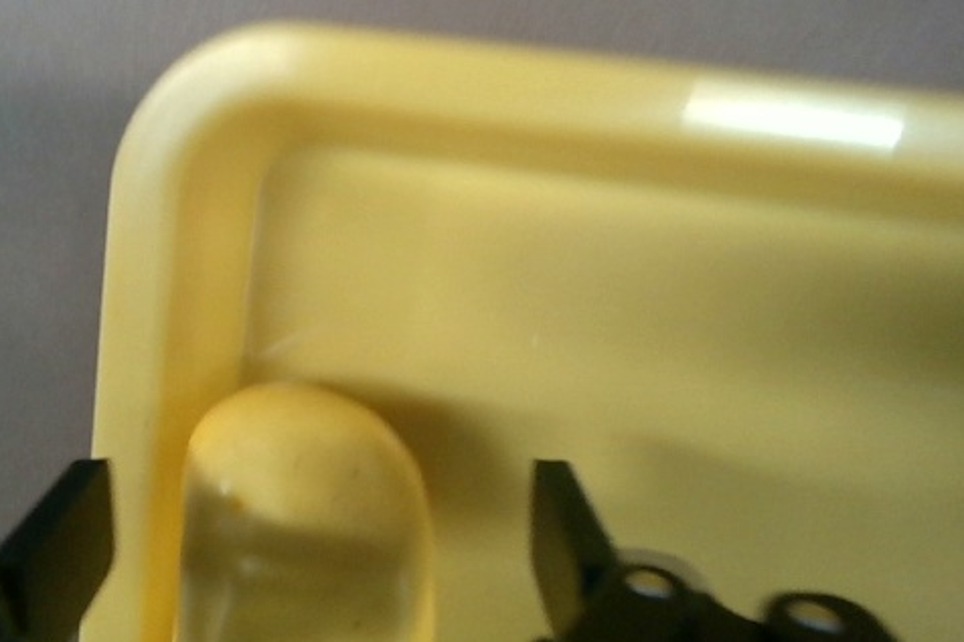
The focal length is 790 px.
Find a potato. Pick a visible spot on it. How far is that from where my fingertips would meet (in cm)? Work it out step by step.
Where the fingertips would meet: at (323, 518), depth: about 16.4 cm
Potato: at (308, 537), depth: about 15.6 cm
Ahead = object depth - fingertip depth = 15.6 - 16.4 = -0.8 cm
Right of the fingertips: about -0.2 cm
Down from the fingertips: about 0.1 cm
Straight-line distance = sqrt(ahead^2 + right^2 + down^2) = sqrt((-0.8)^2 + (-0.2)^2 + 0.1^2) = 0.8 cm
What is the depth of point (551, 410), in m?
0.19
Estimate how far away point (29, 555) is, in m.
0.12
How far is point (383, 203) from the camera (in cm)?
18.8
